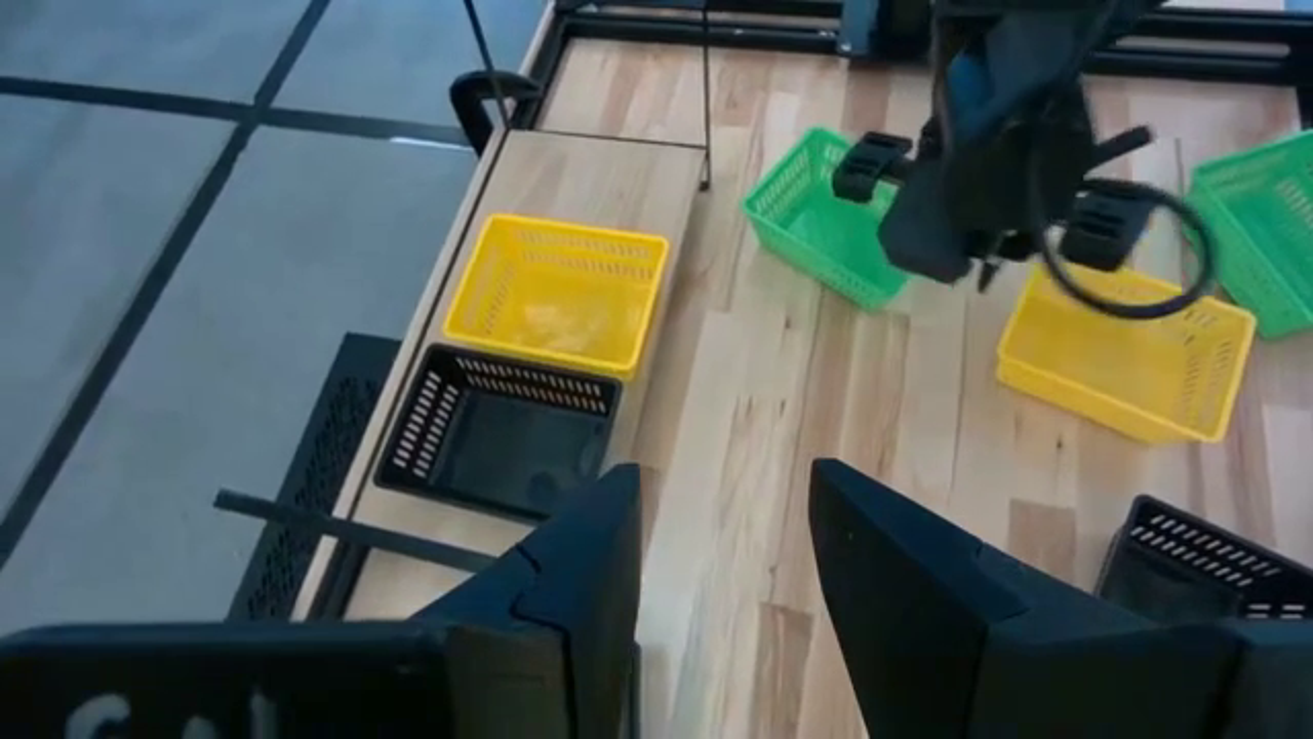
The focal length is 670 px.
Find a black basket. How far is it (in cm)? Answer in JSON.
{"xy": [499, 438], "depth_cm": 53.8}
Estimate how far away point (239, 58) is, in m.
2.149
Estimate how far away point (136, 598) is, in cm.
143.9
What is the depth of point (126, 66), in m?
2.197
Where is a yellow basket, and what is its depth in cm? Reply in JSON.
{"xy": [1141, 376], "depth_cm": 52.6}
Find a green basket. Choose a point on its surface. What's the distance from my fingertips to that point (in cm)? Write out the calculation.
Where the fingertips would meet: pixel (724, 492), depth ≈ 11.0 cm
Green basket: pixel (813, 224), depth ≈ 62.2 cm
Forward = object depth − fingertip depth = 62.2 − 11.0 = 51.2 cm
Right of the fingertips ≈ 13.1 cm
Down from the fingertips ≈ -16.1 cm
Straight-line distance = √(forward² + right² + down²) = √(51.2² + 13.1² + (-16.1)²) = 55.2 cm
